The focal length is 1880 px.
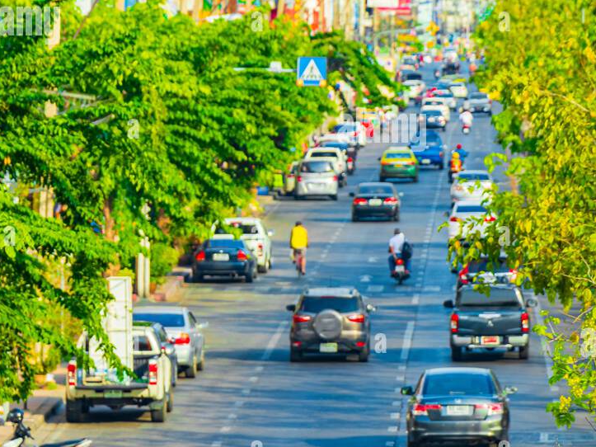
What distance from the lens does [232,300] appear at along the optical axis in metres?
48.8

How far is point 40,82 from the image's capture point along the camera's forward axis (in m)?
23.0

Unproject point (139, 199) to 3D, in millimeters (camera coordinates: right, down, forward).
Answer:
(-2588, -386, 30944)

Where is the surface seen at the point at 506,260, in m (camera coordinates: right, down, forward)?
(2.65, 0.47, 23.82)

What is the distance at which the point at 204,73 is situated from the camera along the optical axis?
42.4 metres

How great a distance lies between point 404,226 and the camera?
209ft

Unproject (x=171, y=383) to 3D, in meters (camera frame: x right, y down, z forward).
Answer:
(-2.32, 2.95, 34.86)

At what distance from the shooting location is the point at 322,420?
107 feet

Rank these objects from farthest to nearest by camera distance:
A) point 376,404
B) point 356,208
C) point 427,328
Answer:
1. point 356,208
2. point 427,328
3. point 376,404

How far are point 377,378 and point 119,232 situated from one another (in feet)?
30.1

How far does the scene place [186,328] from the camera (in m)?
37.2

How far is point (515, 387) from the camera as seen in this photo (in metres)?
36.2

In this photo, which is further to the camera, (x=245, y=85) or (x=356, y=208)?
(x=356, y=208)

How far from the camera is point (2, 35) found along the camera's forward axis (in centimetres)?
2325

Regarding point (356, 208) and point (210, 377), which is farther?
point (356, 208)

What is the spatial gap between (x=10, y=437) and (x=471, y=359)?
40.3 feet

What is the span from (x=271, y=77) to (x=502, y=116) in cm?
1606

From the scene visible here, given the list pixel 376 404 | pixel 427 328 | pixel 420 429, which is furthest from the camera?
pixel 427 328

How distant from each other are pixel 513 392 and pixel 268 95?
665 inches

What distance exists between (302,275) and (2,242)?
113 feet

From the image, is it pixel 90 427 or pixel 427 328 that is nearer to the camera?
pixel 90 427

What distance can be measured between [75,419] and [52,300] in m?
10.1

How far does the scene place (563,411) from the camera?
46.5ft
